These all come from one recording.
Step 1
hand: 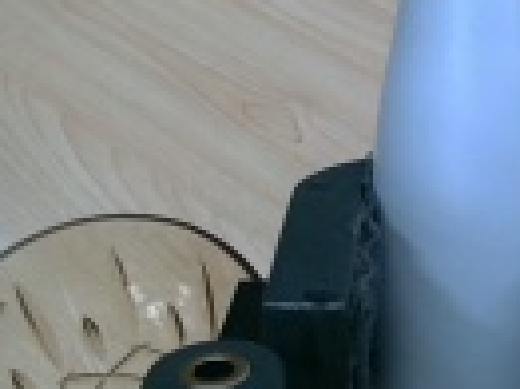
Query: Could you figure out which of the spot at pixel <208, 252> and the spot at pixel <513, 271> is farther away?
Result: The spot at pixel <208, 252>
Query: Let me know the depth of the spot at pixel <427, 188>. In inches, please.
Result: 3.5 inches
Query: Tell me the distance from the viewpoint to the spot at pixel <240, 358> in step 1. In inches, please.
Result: 2.9 inches
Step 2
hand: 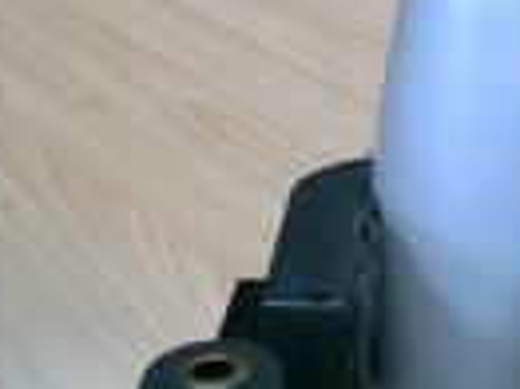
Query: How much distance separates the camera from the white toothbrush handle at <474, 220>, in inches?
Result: 3.5 inches
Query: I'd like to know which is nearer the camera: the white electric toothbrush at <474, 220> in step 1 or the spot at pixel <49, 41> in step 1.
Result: The white electric toothbrush at <474, 220> in step 1
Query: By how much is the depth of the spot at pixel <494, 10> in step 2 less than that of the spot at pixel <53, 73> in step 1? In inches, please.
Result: 11.6 inches
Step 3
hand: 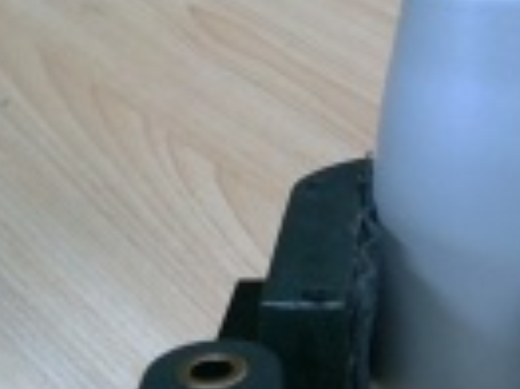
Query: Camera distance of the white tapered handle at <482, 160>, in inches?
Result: 3.4 inches
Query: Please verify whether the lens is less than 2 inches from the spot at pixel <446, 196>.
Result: No
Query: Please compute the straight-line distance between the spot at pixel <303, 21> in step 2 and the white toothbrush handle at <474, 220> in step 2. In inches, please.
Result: 12.2 inches
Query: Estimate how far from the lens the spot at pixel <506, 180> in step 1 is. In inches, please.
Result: 3.4 inches
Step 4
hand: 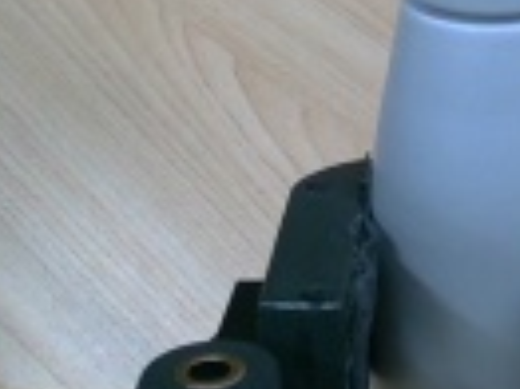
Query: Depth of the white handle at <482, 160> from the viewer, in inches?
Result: 3.3 inches
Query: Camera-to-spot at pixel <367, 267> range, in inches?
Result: 3.5 inches
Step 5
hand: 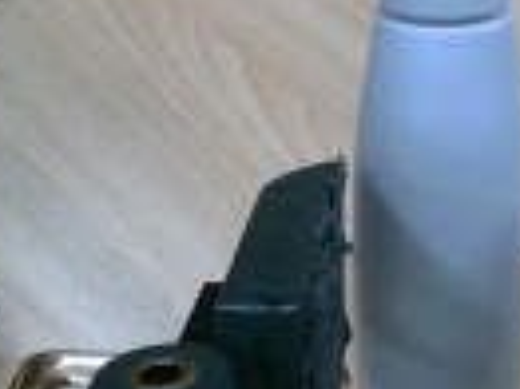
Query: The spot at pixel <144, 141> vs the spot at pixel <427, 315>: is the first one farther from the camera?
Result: Yes
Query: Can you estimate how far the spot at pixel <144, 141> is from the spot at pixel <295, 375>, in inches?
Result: 7.8 inches
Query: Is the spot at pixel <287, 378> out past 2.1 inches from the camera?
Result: Yes
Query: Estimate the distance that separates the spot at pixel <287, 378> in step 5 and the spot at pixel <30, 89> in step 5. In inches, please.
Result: 8.8 inches
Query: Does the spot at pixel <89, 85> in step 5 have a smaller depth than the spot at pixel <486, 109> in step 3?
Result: No
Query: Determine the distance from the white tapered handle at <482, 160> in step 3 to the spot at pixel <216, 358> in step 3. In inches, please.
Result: 1.3 inches
